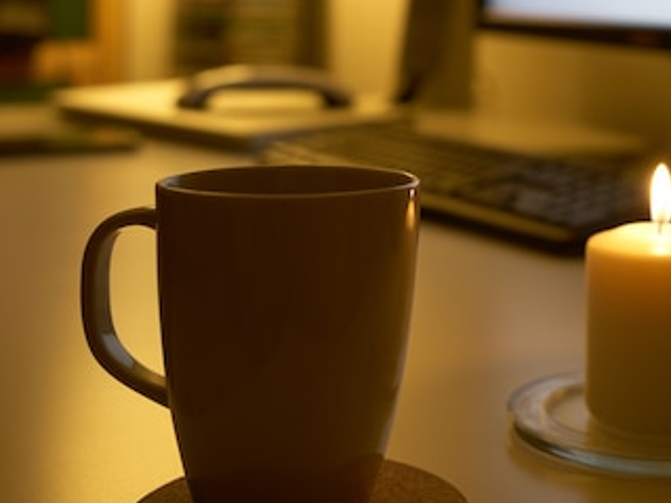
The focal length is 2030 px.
Let me know the depth of the lit candle at column 659, row 325.
773 millimetres.
